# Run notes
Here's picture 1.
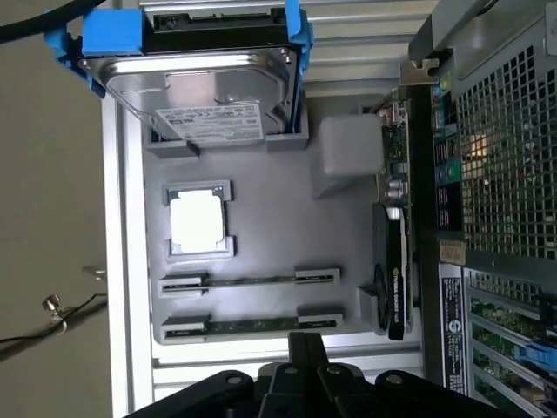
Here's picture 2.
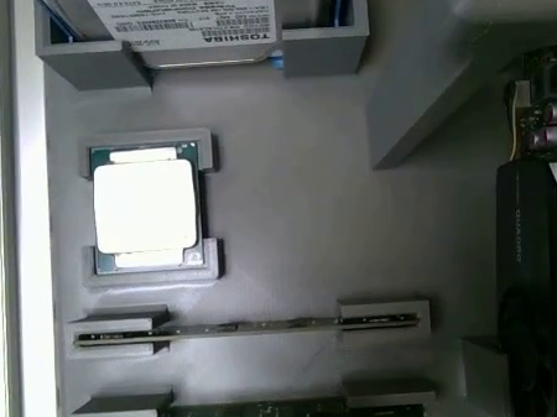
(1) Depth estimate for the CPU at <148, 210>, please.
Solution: 8.1 inches.
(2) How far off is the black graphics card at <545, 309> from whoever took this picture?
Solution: 5.7 inches.
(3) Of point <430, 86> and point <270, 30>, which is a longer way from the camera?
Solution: Point <270, 30>.
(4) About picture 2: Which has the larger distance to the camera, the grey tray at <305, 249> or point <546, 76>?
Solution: The grey tray at <305, 249>.
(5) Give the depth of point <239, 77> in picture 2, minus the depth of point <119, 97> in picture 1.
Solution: 1.7 inches.
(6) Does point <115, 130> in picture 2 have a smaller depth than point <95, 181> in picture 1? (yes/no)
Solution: Yes.
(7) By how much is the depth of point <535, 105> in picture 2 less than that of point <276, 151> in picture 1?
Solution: 5.2 inches.
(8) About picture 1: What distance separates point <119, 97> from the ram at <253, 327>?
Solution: 7.5 inches.
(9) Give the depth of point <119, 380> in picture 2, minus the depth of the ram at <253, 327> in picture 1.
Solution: -2.5 inches.
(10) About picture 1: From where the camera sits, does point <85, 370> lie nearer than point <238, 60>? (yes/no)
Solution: No.
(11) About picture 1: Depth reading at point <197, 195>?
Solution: 11.2 inches.
